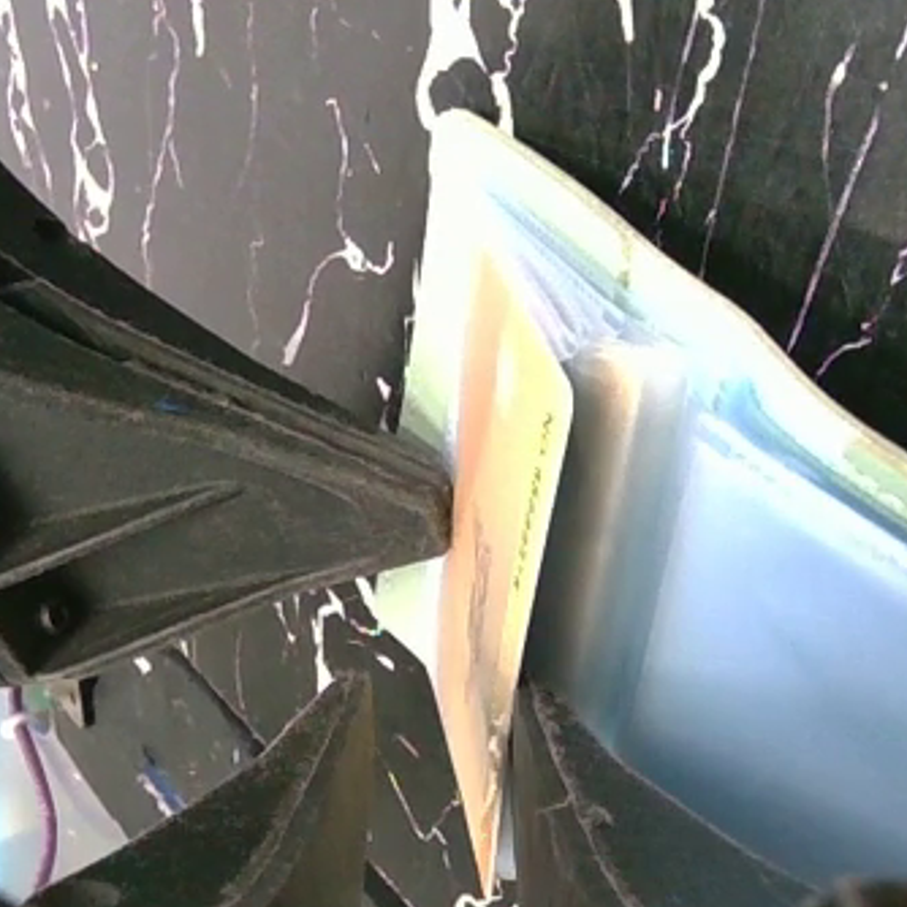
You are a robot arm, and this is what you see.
Input: The beige card sideways from the fingers: how far, in inches?
Output: right 0.4 inches
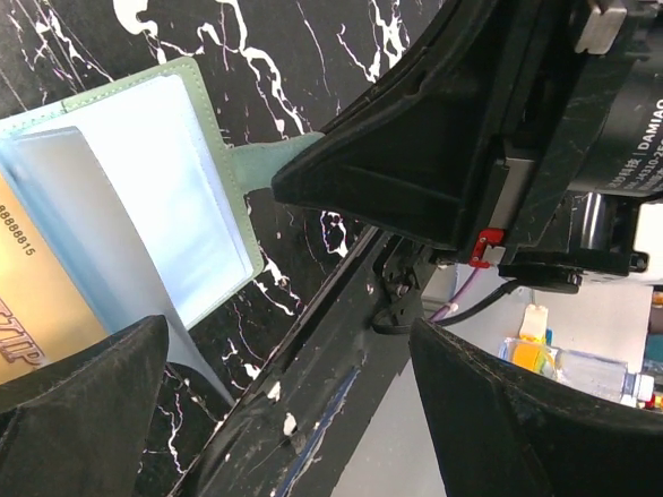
Input: The orange credit card near (16, 316) sideways from the fingers: how far?
(A) right 3.5 inches (B) left 3.5 inches
Output: B
